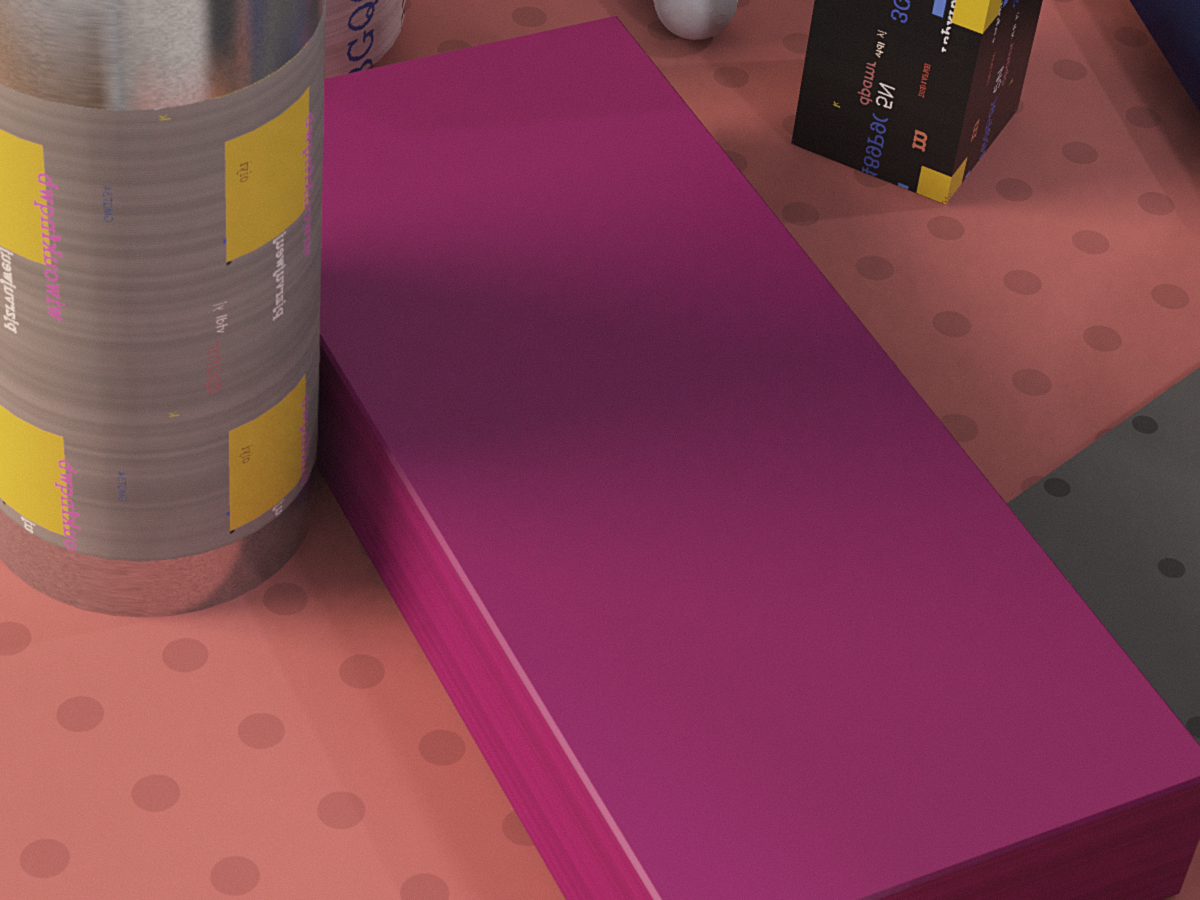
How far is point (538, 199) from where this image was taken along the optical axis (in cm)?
55.2

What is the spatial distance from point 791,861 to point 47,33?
0.172 meters

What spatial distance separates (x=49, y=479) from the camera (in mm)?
489

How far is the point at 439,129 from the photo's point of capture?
1.857 ft

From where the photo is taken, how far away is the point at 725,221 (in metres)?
0.552

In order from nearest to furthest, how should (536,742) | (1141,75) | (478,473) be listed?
(536,742) < (478,473) < (1141,75)

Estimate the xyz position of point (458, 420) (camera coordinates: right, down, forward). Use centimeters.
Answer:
(-2.6, -0.5, 50.5)

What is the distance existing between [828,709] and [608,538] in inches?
2.04

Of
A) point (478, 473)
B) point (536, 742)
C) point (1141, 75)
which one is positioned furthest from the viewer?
point (1141, 75)

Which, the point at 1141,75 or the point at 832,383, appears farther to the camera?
the point at 1141,75

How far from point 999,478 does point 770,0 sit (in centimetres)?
16.5

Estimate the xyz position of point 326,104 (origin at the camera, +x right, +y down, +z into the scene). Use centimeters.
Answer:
(-5.6, -7.1, 56.9)

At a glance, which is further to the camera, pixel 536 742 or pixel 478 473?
pixel 478 473

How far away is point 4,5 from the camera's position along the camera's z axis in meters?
0.420

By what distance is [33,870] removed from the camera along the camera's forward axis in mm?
467

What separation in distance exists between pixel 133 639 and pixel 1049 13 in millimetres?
293

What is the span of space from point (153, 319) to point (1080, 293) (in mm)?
225

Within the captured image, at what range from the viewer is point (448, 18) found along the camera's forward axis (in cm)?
65.2

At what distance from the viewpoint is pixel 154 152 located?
1.431ft

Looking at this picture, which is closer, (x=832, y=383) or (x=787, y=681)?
(x=787, y=681)

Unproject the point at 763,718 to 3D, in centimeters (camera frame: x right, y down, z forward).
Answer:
(2.7, 4.4, 45.9)

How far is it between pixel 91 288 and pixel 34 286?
0.011 metres

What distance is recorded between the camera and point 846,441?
509mm
